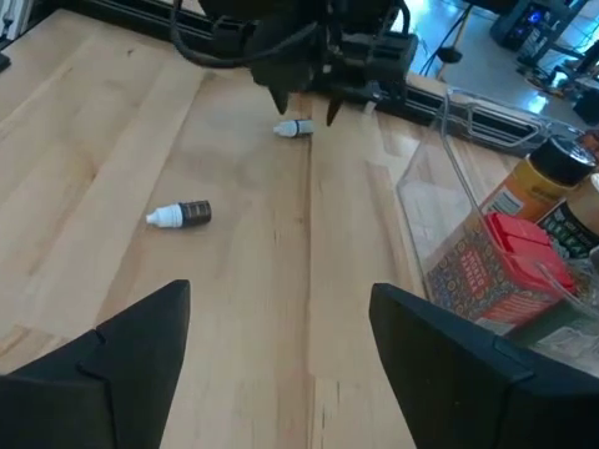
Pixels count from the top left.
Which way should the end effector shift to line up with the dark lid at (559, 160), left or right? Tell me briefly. Right for the dark lid at (559, 160).
